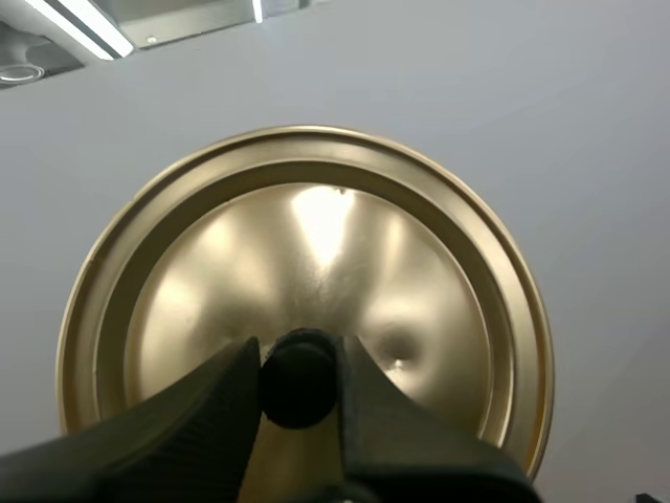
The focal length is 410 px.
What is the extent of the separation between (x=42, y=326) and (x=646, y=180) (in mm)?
599

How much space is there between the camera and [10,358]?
0.354m

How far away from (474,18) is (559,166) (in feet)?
0.538

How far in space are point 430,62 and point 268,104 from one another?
0.506 feet

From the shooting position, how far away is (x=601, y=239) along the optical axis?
41.9 cm

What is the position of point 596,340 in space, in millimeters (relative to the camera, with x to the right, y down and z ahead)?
(274, 97, 437)

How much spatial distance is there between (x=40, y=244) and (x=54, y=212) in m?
0.031

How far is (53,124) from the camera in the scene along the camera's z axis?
1.087 ft

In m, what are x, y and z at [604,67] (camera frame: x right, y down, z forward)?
(0.259, -0.181, 0.398)

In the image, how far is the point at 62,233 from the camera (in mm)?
349

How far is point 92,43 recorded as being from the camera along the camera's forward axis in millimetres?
2284

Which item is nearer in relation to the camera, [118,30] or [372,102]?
[372,102]

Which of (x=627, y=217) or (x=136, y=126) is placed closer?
(x=136, y=126)

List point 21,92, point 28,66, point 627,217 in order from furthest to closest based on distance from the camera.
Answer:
point 28,66, point 627,217, point 21,92

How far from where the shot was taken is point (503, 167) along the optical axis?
1.307 ft

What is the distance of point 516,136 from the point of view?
0.396 metres

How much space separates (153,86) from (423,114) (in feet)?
0.790

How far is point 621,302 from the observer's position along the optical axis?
43.4cm

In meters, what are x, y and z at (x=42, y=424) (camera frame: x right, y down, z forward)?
(-0.274, 0.159, 0.368)

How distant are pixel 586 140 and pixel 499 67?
0.117 metres

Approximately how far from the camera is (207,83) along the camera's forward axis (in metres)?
0.350

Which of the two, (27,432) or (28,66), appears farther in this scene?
(28,66)

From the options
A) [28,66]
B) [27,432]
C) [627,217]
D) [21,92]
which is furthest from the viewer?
[28,66]
